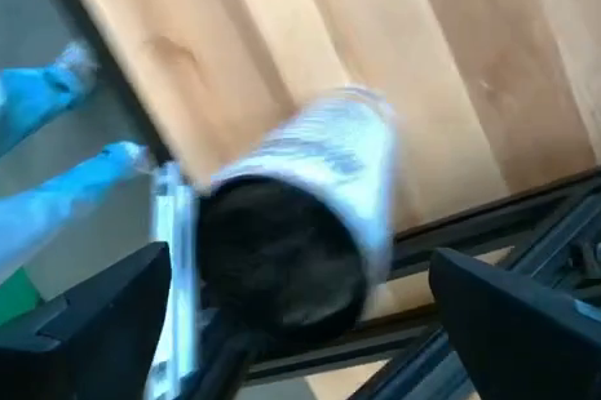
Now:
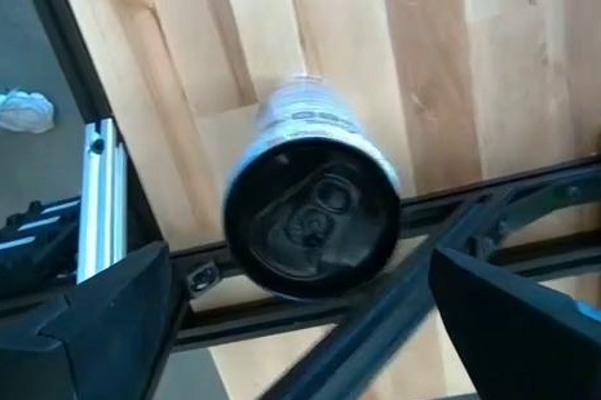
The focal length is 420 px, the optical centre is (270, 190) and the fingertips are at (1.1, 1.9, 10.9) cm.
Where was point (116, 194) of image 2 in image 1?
[187, 231]
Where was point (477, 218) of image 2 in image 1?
[585, 217]
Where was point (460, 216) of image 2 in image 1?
[563, 215]
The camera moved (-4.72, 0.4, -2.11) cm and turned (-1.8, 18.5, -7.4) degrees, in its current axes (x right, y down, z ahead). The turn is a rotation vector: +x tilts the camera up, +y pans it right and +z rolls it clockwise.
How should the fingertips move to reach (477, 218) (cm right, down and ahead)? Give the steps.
In image 1: (585, 217)
Lens distortion: small
With the camera's turn undone = (585, 217) rotated by (1.8, -18.5, 7.4) degrees = (405, 227)
Shift in x = 405 - 477 = -72 px
Pixels from centre = 405 - 270 = 135 px
Depth = (focal length * move right - pixels from centre * move ahead) / shift = (420 * (-4.72) - 135 * (-2.11)) / (-72) = (-1982.4 - (-284.85)) / (-72) = -1697.55 / (-72) = 23.6 cm
Right of the camera = (x - centre x) * depth / focal length = (477 - 270) * 23.6 / 420 = 11.6 cm
Down from the camera = (y - centre y) * depth / focal length = (218 - 190) * 23.6 / 420 = 1.6 cm
From the fingertips = (right, down, depth) - fingertips = (11.6, 1.6, 23.6) - (1.1, 1.9, 10.9) = (10.5, -0.3, 12.7) cm
Between the fingers? no
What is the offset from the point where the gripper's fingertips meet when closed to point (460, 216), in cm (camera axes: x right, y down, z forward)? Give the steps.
In image 1: (563, 215)
Lens distortion: small
With the camera's turn undone = (563, 215) rotated by (1.8, -18.5, 7.4) degrees = (390, 223)
Shift in x = 390 - 460 = -70 px
Pixels from centre = 390 - 270 = 120 px
Depth = (focal length * move right - pixels from centre * move ahead) / shift = (420 * (-4.72) - 120 * (-2.11)) / (-70) = (-1982.4 - (-253.2)) / (-70) = -1729.2 / (-70) = 24.7 cm
Right of the camera = (x - centre x) * depth / focal length = (460 - 270) * 24.7 / 420 = 11.2 cm
Down from the camera = (y - centre y) * depth / focal length = (216 - 190) * 24.7 / 420 = 1.5 cm
From the fingertips = (right, down, depth) - fingertips = (11.2, 1.5, 24.7) - (1.1, 1.9, 10.9) = (10.1, -0.4, 13.8) cm
Between the fingers? no
